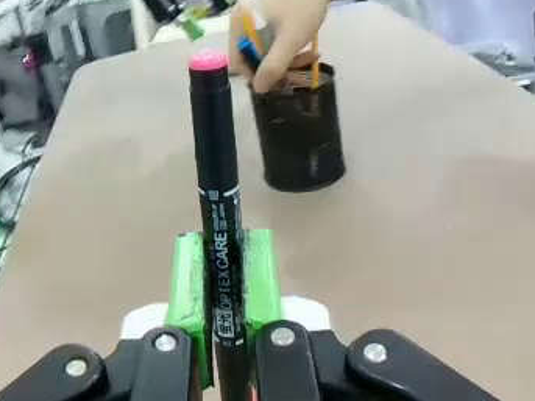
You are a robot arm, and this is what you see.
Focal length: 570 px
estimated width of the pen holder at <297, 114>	7.3 cm
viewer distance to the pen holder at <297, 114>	47.8 cm
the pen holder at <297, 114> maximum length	10.5 cm
